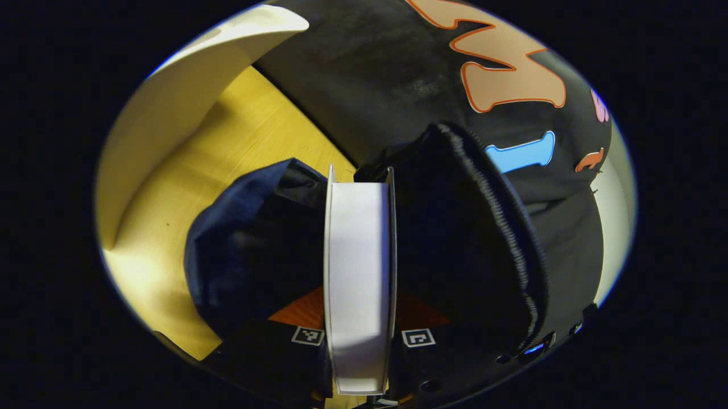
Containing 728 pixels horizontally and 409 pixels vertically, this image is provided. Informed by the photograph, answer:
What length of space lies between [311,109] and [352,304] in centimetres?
37.6

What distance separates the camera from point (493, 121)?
0.261 metres

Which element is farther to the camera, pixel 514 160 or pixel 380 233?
pixel 514 160

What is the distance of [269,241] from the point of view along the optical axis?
0.156 meters

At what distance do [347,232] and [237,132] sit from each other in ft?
0.765

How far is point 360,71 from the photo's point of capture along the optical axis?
0.218 metres

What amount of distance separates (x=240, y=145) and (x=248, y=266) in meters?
0.181

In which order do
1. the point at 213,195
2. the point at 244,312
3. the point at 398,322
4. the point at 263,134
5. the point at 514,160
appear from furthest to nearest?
the point at 514,160 → the point at 263,134 → the point at 213,195 → the point at 244,312 → the point at 398,322

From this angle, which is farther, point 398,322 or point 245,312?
point 245,312

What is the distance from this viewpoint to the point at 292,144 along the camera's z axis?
0.287m

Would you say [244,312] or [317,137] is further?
[317,137]

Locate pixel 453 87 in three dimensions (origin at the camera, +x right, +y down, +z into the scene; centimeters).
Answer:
(15.3, -23.8, 21.8)

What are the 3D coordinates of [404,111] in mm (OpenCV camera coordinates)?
(73, -207, 289)

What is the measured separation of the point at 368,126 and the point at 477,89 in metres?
0.237

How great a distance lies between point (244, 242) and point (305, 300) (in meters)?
0.086

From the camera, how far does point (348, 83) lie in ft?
0.798

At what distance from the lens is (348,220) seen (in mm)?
103

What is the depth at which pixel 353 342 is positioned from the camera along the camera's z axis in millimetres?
77

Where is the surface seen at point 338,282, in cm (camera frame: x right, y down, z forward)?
(-1.4, 4.5, 9.0)

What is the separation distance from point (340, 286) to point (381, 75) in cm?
32.9

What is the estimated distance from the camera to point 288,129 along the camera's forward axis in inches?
11.11

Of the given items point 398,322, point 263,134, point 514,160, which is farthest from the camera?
point 514,160

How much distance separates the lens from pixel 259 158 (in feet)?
0.729
